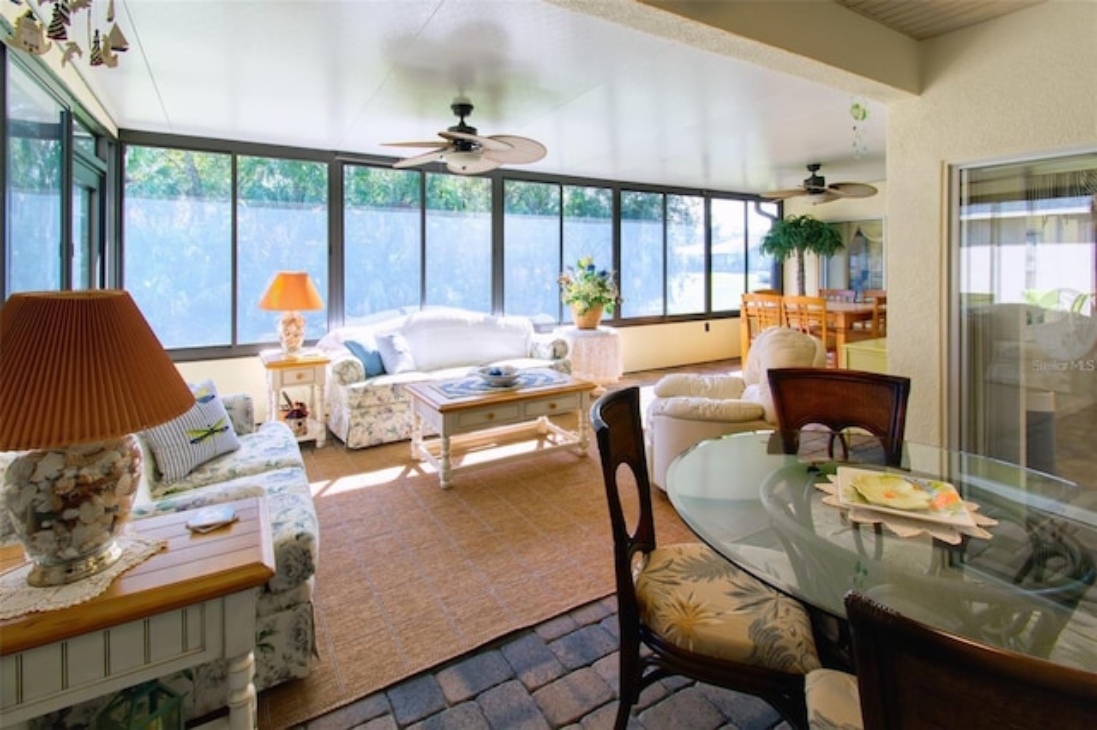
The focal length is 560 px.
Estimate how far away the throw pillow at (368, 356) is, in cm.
482.8
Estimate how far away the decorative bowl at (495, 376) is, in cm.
400.4
